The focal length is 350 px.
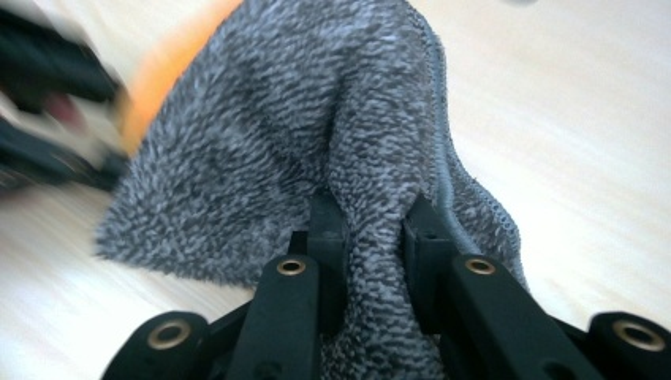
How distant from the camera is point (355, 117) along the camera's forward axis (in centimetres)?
8.9

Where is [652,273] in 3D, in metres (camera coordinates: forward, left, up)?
(0.217, -0.202, -0.053)

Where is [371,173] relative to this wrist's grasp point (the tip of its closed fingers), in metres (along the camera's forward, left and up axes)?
(-0.025, 0.000, 0.011)

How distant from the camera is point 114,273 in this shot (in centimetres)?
19.9

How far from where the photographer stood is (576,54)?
0.291 meters

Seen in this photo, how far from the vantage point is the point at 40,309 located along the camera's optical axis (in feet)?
0.620

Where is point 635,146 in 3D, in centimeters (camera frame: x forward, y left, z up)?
(25.6, -22.5, 3.2)

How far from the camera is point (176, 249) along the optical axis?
0.411 ft

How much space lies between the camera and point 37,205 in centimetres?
21.3

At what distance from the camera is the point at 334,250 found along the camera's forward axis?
0.077m

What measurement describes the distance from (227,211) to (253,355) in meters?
0.080

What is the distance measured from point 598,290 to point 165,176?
24.8cm

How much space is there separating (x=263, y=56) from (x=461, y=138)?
193 mm

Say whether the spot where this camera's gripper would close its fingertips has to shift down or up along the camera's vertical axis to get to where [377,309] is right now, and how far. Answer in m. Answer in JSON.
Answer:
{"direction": "down", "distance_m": 0.019}

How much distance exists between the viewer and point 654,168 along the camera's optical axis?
248 millimetres

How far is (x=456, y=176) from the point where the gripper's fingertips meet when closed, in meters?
0.040

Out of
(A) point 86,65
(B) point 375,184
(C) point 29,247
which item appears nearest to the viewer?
(B) point 375,184

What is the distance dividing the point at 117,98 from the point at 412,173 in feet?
0.531

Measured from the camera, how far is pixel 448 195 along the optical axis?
11.9 cm

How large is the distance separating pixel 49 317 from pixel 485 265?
0.746 feet

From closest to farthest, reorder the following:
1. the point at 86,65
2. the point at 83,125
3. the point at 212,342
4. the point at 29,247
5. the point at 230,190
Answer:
1. the point at 212,342
2. the point at 230,190
3. the point at 86,65
4. the point at 29,247
5. the point at 83,125

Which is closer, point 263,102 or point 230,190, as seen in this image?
point 263,102

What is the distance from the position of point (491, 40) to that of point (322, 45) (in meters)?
0.260

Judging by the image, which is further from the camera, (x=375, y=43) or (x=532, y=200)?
(x=532, y=200)

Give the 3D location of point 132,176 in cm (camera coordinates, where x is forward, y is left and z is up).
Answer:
(10.9, 6.5, 0.4)

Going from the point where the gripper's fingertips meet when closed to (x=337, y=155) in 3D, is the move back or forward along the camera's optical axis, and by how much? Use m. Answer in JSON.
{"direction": "back", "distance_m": 0.020}

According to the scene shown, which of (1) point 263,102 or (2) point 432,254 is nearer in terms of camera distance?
(2) point 432,254
